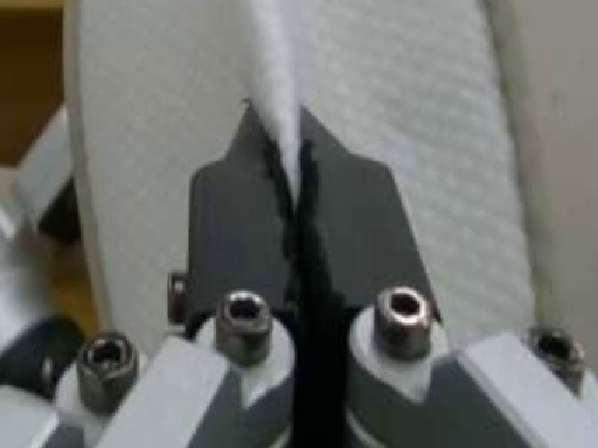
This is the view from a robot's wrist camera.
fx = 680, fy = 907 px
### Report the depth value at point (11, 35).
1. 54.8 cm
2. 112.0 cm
1. 54.8 cm

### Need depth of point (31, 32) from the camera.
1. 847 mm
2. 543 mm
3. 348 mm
2. 543 mm

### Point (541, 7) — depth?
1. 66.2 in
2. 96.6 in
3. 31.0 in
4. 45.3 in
4. 45.3 in

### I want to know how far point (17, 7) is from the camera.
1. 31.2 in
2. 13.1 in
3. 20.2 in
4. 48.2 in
3. 20.2 in

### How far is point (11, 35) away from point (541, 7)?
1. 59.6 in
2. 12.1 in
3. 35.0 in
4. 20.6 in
3. 35.0 in

